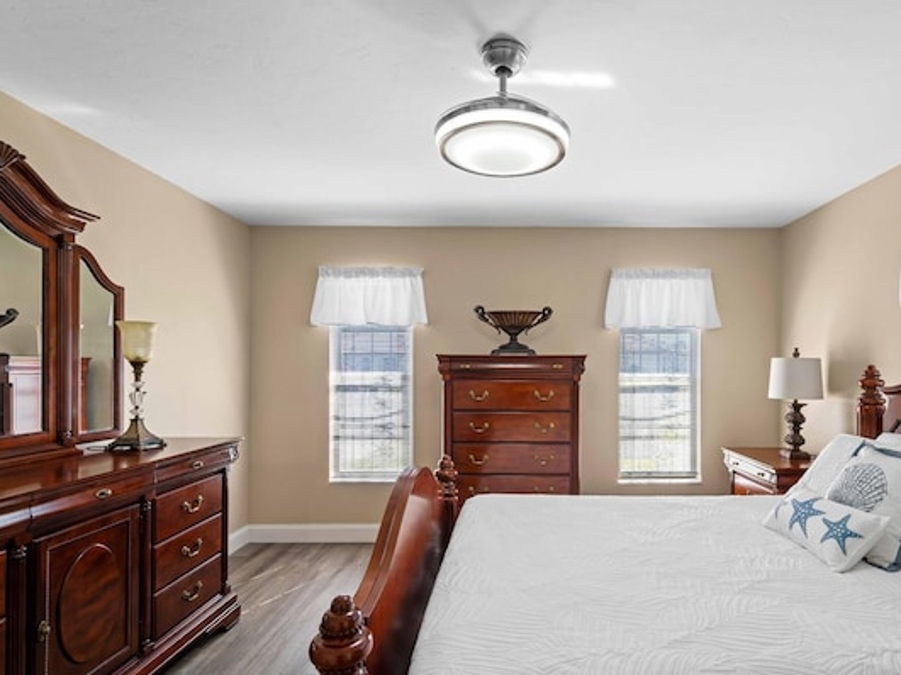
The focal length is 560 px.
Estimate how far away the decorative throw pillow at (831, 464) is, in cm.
241.0
